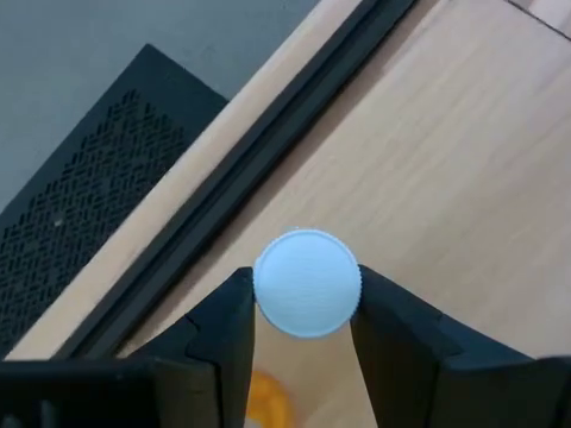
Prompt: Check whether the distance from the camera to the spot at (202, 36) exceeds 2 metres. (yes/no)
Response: No

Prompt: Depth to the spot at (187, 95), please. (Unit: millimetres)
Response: The depth is 520 millimetres.

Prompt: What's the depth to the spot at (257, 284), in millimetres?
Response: 92 millimetres from the camera.

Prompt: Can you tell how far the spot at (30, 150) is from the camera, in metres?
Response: About 1.099 metres from the camera.

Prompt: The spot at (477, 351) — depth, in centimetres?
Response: Around 6.2 centimetres.

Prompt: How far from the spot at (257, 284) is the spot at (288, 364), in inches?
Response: Best guess: 2.9 inches.

